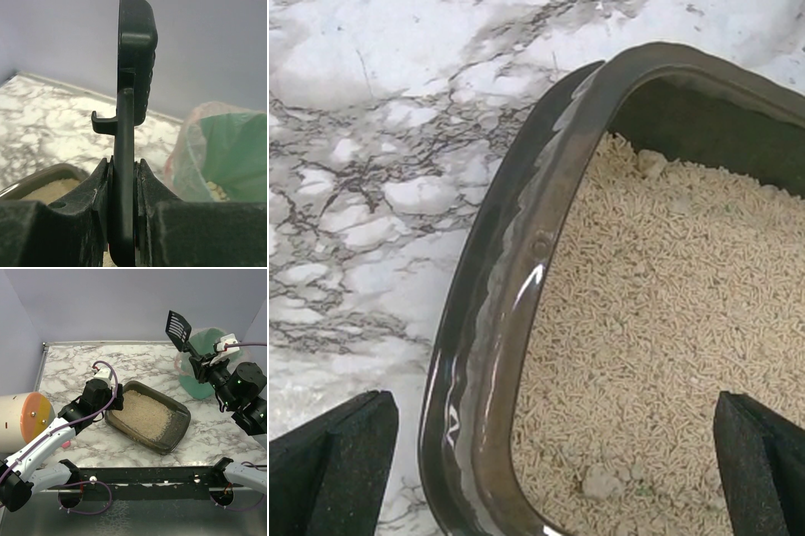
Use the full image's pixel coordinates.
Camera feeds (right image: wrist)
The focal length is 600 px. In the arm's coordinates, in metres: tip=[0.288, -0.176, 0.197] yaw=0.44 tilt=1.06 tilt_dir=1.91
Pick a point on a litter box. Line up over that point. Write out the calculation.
Litter box: pixel (478, 339)
Going straight down, the gripper lands at: (513, 422)
Error right in the picture ≈ -0.019 m
Error up in the picture ≈ 0.029 m
Picture right, in the arm's axes = (cos(yaw), sin(yaw)) = (cos(0.44), sin(0.44)) = (0.905, 0.426)
Picture up, in the arm's axes = (-sin(yaw), cos(yaw)) = (-0.426, 0.905)
Move = error right × picture right + error up × picture up = -0.019 × (0.905, 0.426) + 0.029 × (-0.426, 0.905) = (-0.030, 0.018) m
Goal = tip + move = (0.288, -0.176) + (-0.030, 0.018) = (0.258, -0.158) m
Length of the move = √((-0.030)² + 0.018²) = 0.035 m
Lined up to begin with (within 0.02 m)? 0.035 ≥ 0.02, so no
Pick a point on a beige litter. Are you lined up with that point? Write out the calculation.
Beige litter: pixel (698, 324)
Going straight down, the gripper lands at: (513, 422)
Error right in the picture ≈ 0.103 m
Error up in the picture ≈ 0.055 m
Picture right, in the arm's axes = (cos(yaw), sin(yaw)) = (cos(0.44), sin(0.44)) = (0.905, 0.426)
Picture up, in the arm's axes = (-sin(yaw), cos(yaw)) = (-0.426, 0.905)
Move = error right × picture right + error up × picture up = 0.103 × (0.905, 0.426) + 0.055 × (-0.426, 0.905) = (0.070, 0.094) m
Goal = tip + move = (0.288, -0.176) + (0.070, 0.094) = (0.358, -0.082) m
Length of the move = √(0.070² + 0.094²) = 0.117 m
Lined up (within 0.02 m)? 0.117 ≥ 0.02, so no
